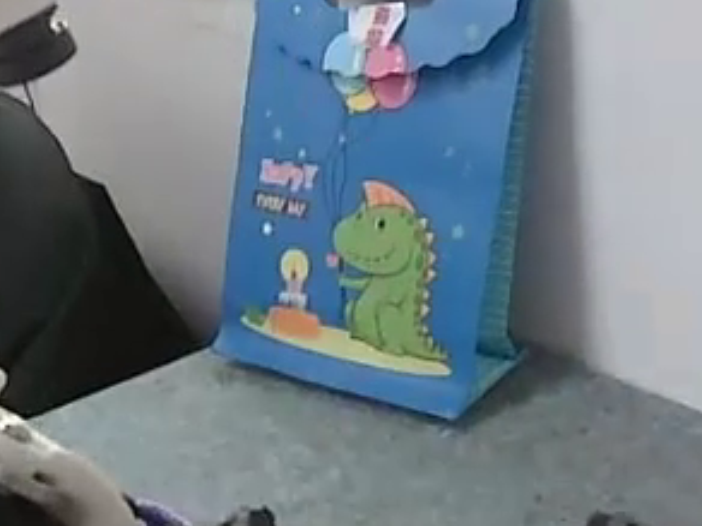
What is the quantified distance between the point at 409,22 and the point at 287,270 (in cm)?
16.2

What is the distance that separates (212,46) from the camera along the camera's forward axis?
0.797 m

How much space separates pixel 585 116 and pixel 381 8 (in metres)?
0.128

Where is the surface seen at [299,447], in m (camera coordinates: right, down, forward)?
(-0.028, 0.101, 0.589)

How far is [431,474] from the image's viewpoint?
54.9 centimetres

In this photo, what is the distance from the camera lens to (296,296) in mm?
652

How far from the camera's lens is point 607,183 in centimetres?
58.8

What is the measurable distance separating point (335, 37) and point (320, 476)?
25.0 centimetres

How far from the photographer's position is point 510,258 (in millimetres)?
598

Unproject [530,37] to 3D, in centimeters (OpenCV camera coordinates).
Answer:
(9.1, -11.4, 56.2)

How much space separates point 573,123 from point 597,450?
176 millimetres

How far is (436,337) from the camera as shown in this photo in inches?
23.58

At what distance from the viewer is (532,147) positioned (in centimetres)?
62.4

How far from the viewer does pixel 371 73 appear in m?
0.614

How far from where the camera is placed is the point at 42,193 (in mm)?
805

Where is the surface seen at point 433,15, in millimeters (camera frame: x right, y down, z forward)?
(44, -132, 592)

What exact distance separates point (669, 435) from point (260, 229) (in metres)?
0.267
